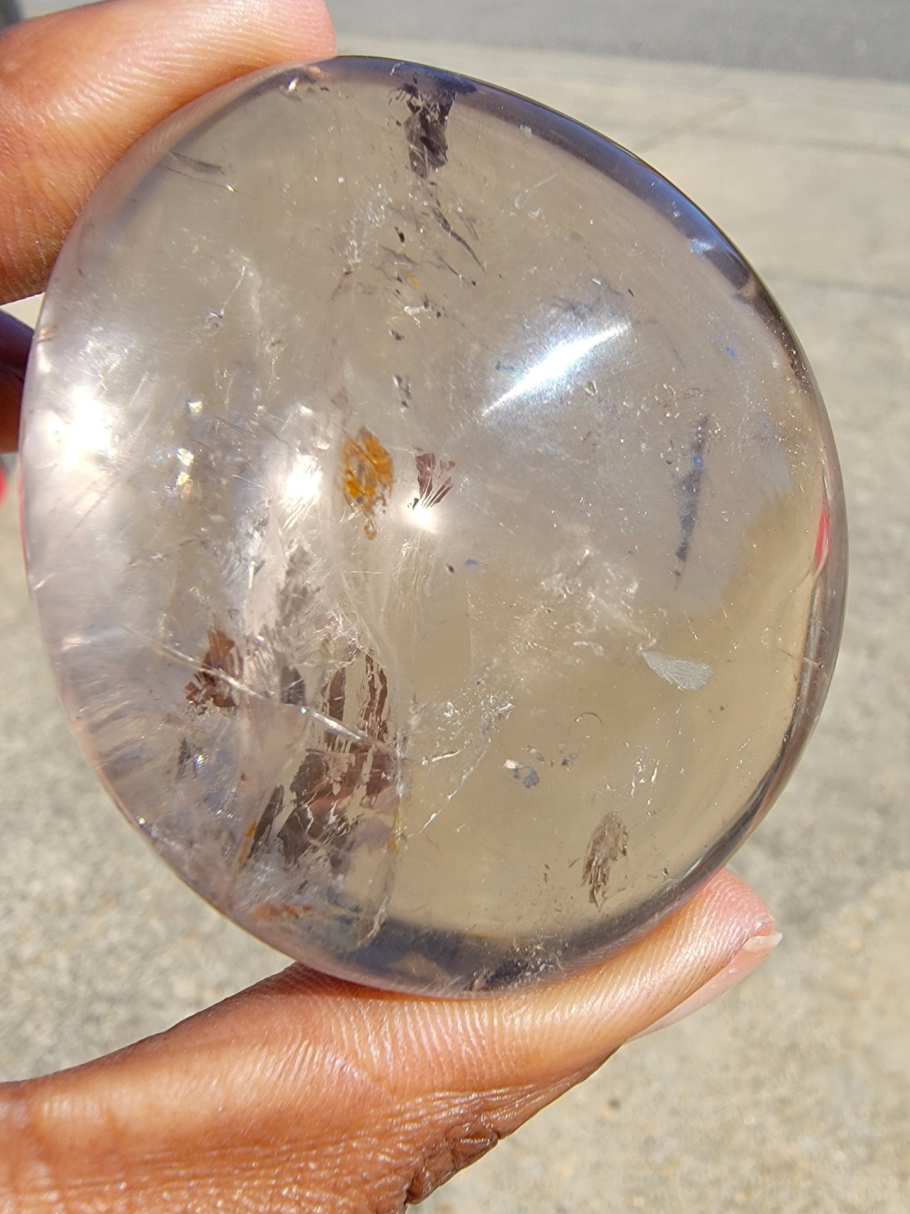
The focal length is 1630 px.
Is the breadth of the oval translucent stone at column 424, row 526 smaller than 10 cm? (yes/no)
yes
